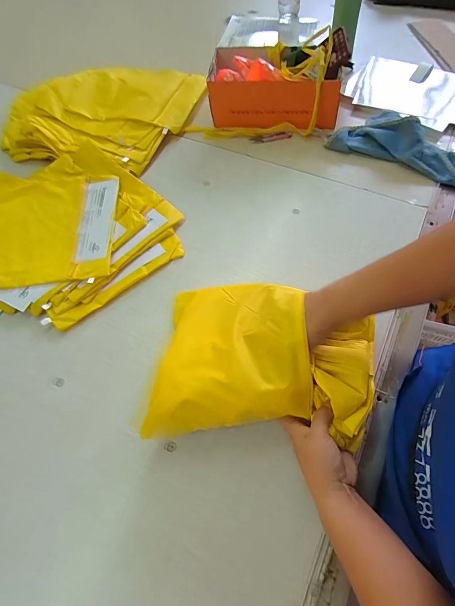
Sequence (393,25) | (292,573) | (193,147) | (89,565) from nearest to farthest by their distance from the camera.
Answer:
1. (292,573)
2. (89,565)
3. (193,147)
4. (393,25)

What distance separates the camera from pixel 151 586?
0.425 metres

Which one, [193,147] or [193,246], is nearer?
[193,246]

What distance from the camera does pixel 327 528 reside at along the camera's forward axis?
0.333 m

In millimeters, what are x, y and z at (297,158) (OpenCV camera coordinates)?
(168, -345, 721)

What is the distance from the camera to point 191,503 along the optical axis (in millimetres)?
455

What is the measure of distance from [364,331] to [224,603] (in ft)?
1.272

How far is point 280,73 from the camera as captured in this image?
0.673m

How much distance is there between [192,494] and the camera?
459 mm

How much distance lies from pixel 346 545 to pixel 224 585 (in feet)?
0.621

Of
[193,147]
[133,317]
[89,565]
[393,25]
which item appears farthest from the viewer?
[393,25]

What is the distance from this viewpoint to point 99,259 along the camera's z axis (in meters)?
0.625

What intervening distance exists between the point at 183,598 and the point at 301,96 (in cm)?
92.6

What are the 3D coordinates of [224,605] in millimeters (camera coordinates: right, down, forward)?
(0, 367, 404)

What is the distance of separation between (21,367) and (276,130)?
73.2cm

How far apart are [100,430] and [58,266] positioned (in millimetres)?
325

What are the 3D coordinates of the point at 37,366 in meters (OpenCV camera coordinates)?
(-0.313, 0.105, 0.582)

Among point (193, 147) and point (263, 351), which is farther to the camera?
point (193, 147)

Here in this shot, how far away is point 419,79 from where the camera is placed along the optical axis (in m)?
0.839

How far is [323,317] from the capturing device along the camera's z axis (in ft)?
1.253

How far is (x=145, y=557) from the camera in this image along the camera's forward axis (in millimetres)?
438

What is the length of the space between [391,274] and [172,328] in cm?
37.1

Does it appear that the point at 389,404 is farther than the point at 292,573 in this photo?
Yes
